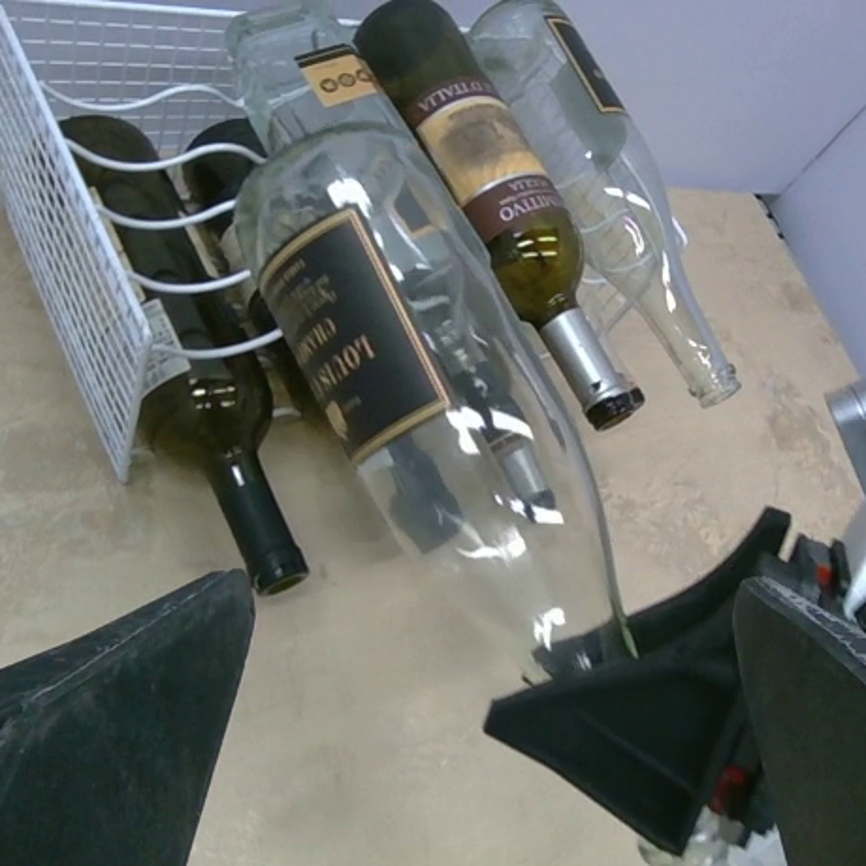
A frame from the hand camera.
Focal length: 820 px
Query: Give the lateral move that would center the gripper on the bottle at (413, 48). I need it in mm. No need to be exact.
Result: Left: 64 millimetres
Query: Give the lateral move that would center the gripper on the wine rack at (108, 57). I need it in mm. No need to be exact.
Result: Left: 217 millimetres
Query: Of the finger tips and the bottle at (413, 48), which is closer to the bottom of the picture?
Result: The finger tips
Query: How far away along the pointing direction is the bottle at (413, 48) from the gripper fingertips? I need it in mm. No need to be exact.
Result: 425 millimetres
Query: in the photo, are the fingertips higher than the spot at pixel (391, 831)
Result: Yes
